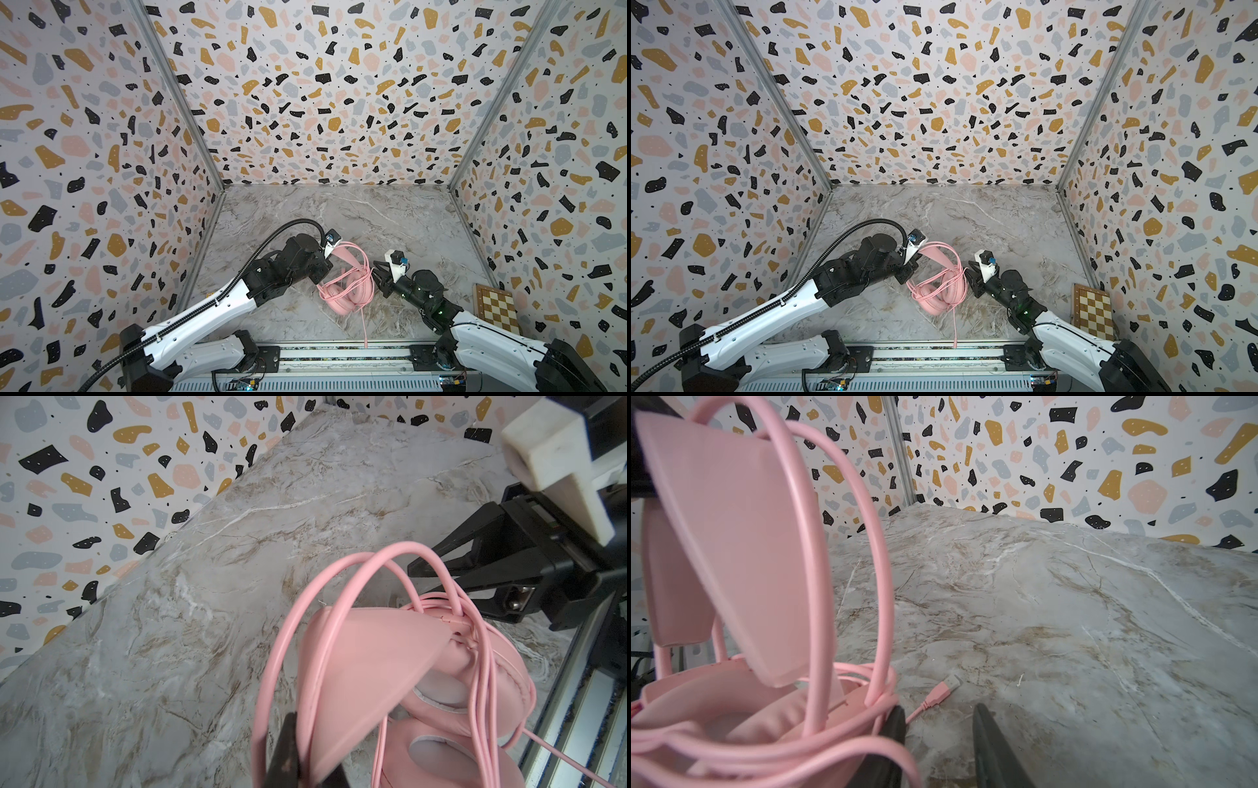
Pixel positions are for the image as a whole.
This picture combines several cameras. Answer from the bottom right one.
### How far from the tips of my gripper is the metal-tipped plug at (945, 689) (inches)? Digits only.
7.0

